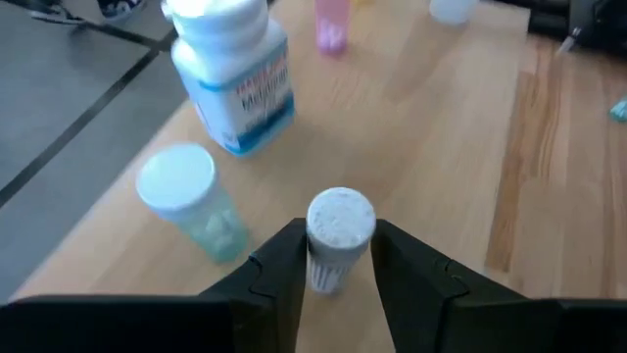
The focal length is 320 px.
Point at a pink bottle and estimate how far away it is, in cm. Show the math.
Location: (331, 24)
Opposite edges: (315, 27), (348, 27)
Span in pixels = 348 - 315 = 33 px
Real span ≈ 2.3 cm
Distance from the camera = focal length × real span / span in pixels = 320 × 2.3 / 33 = 22.3 cm
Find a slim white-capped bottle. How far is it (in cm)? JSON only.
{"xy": [341, 218], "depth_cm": 8.9}
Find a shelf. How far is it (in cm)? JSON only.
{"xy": [442, 147], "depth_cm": 18.4}
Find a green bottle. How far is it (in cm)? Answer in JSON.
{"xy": [186, 196], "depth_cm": 10.4}
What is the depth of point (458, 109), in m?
0.199
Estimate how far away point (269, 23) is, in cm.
14.5
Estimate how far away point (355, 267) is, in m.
0.151
